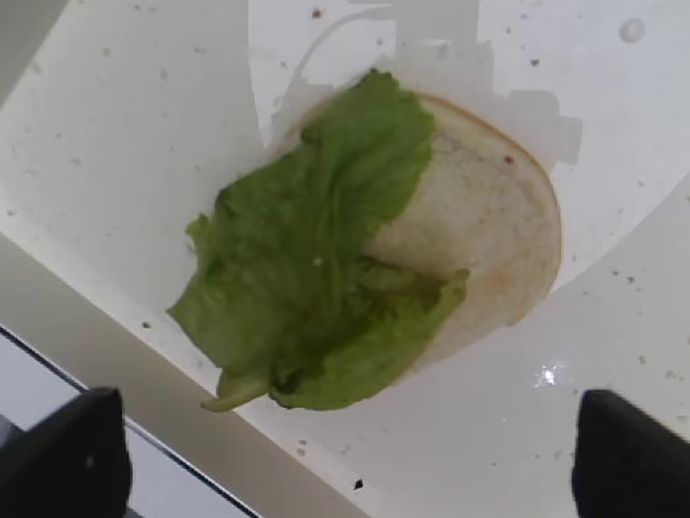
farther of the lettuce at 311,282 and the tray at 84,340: The tray
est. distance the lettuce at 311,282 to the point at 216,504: 5 inches
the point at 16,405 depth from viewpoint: 10 inches
